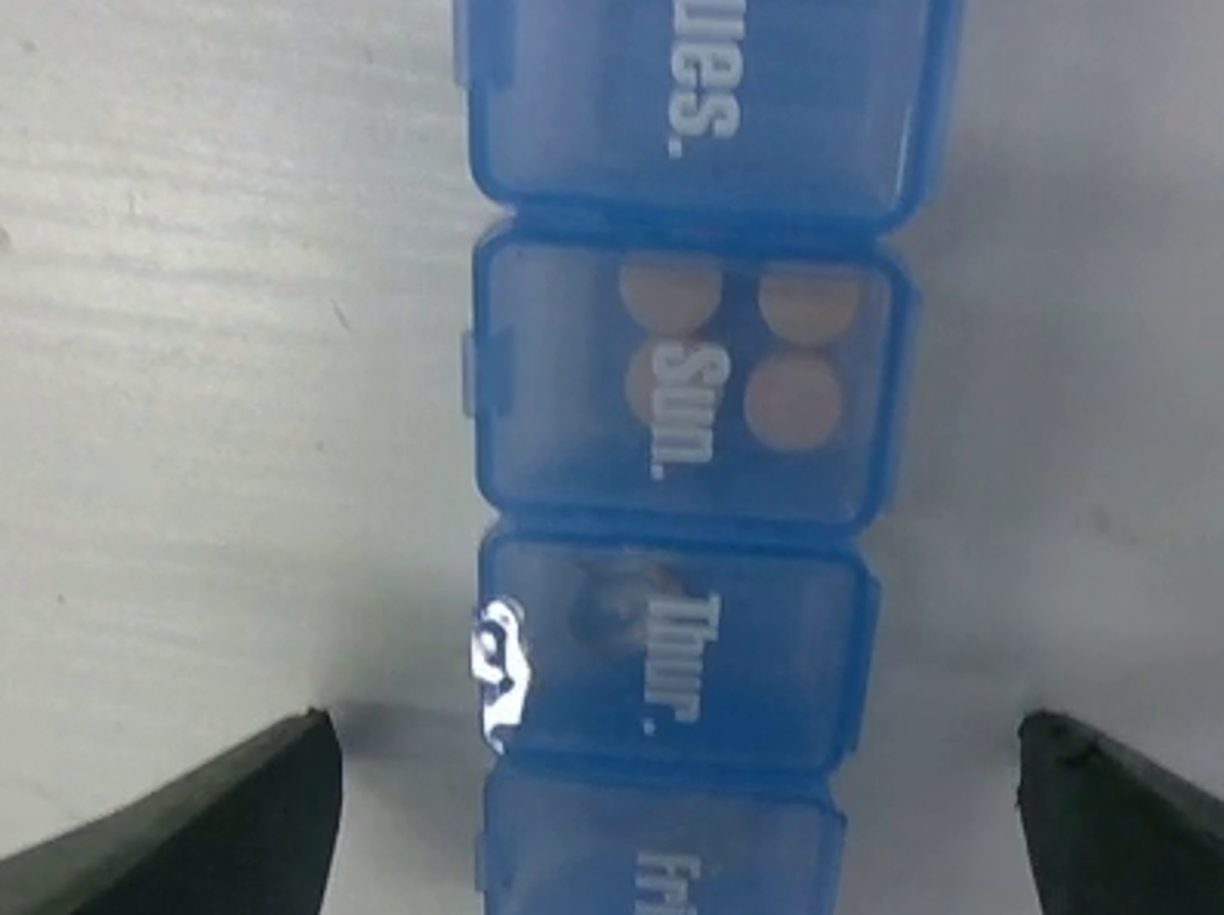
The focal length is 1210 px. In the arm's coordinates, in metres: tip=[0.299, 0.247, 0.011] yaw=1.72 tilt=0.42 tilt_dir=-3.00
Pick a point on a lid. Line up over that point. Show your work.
Lid: pixel (608, 870)
Going straight down, the gripper lands at: (679, 734)
Error right in the picture ≈ -0.008 m
Error up in the picture ≈ -0.003 m
Picture right, in the arm's axes = (cos(yaw), sin(yaw)) = (cos(1.72), sin(1.72)) = (-0.149, 0.989)
Picture up, in the arm's axes = (-sin(yaw), cos(yaw)) = (-0.989, -0.149)
Move = error right · picture right + error up · picture up = -0.008 · (-0.149, 0.989) + (-0.003) · (-0.989, -0.149) = (0.004, -0.007) m
New position = tip + move = (0.299, 0.247) + (0.004, -0.007) = (0.303, 0.240) m
Length of the move = √(0.004² + (-0.007)²) = 0.008 m
Already lined up (within 0.02 m)? 0.008 < 0.02, so yes
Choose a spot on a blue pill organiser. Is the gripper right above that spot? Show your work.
Blue pill organiser: pixel (716, 38)
Going straight down, the gripper lands at: (679, 734)
Error right in the picture ≈ 0.003 m
Error up in the picture ≈ 0.079 m
Picture right, in the arm's axes = (cos(yaw), sin(yaw)) = (cos(1.72), sin(1.72)) = (-0.149, 0.989)
Picture up, in the arm's axes = (-sin(yaw), cos(yaw)) = (-0.989, -0.149)
Move = error right · picture right + error up · picture up = 0.003 · (-0.149, 0.989) + 0.079 · (-0.989, -0.149) = (-0.079, -0.009) m
New position = tip + move = (0.299, 0.247) + (-0.079, -0.009) = (0.220, 0.238) m
Length of the move = √((-0.079)² + (-0.009)²) = 0.080 m
Lined up (within 0.02 m)? 0.080 ≥ 0.02, so no
